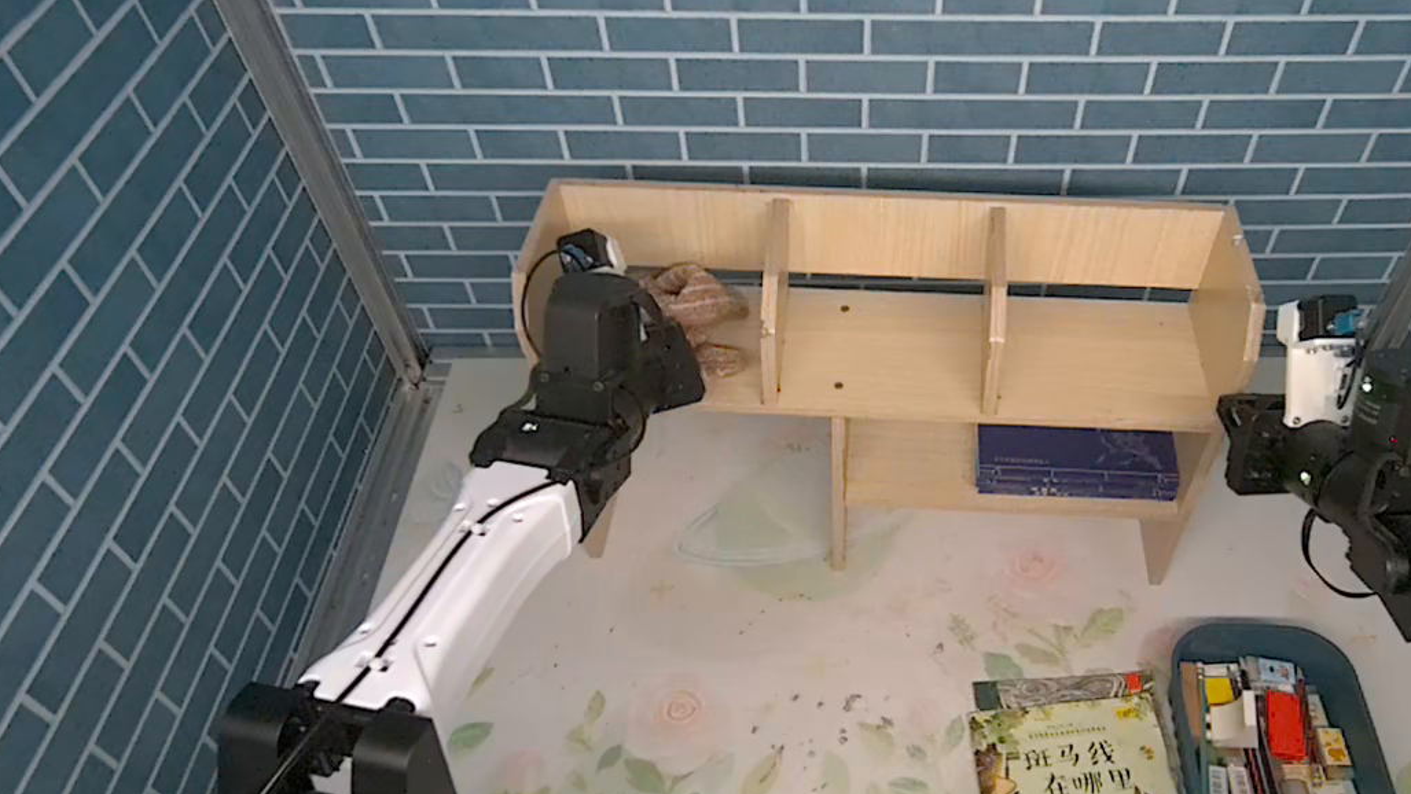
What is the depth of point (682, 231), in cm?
88.6
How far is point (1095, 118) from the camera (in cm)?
102.9
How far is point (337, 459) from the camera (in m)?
1.115
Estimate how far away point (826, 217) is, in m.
0.864
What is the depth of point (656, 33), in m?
0.951
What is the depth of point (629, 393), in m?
0.705
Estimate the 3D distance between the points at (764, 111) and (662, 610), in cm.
51.1
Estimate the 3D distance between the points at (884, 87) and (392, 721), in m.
0.754
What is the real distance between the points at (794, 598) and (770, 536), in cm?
8.4
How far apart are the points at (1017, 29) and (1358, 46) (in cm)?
33.0
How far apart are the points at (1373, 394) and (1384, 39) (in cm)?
52.8
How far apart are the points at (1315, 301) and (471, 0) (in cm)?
77.4
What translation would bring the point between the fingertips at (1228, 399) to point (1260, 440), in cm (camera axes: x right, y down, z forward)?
-1.5, 3.4, -10.1
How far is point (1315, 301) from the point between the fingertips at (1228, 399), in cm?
13.5
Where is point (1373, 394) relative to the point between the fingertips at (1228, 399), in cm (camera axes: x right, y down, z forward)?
1.5, 0.6, -20.0
